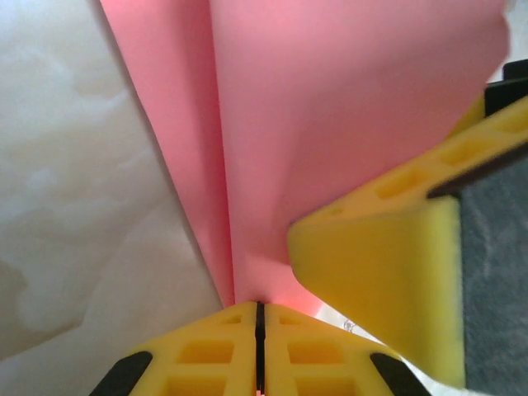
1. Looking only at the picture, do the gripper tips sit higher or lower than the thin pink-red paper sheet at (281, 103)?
lower
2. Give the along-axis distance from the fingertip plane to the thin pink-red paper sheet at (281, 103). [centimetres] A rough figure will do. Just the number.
3
